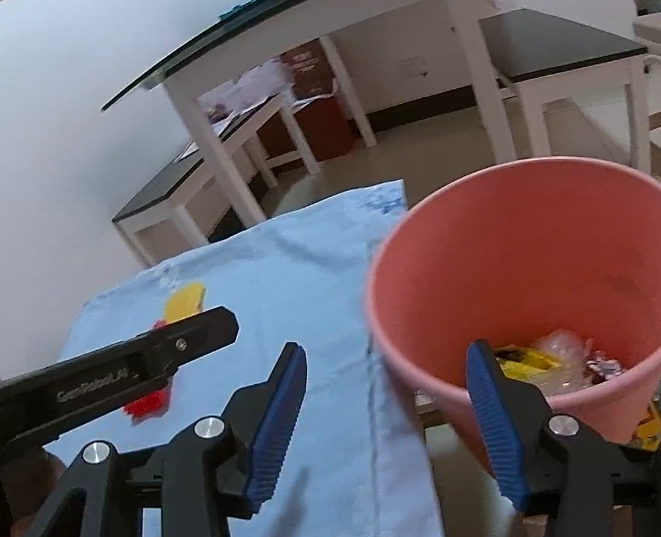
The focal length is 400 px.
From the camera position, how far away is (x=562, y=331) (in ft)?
1.168

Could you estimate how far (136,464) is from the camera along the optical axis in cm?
7.5

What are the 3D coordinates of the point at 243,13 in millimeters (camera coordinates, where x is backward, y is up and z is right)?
(-503, 373, -142)

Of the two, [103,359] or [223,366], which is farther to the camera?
[223,366]

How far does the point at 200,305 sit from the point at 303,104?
155.5 centimetres

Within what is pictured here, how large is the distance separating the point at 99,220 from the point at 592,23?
2123 mm

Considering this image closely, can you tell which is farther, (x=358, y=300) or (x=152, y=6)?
(x=152, y=6)

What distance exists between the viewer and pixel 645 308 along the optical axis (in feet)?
0.832

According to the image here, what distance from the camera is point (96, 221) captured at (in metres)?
1.142

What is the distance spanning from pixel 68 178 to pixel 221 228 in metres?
0.747

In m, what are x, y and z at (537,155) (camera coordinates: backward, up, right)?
(-0.717, 0.229, 0.416)

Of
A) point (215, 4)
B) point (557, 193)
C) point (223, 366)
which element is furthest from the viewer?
point (215, 4)

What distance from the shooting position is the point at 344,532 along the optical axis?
0.578 ft

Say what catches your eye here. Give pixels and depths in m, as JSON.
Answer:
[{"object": "bin", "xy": [536, 277], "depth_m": 0.336}]

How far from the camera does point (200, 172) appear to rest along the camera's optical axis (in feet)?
3.881

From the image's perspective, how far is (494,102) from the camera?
0.626 meters

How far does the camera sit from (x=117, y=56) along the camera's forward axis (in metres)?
1.226

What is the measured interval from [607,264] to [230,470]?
337 mm
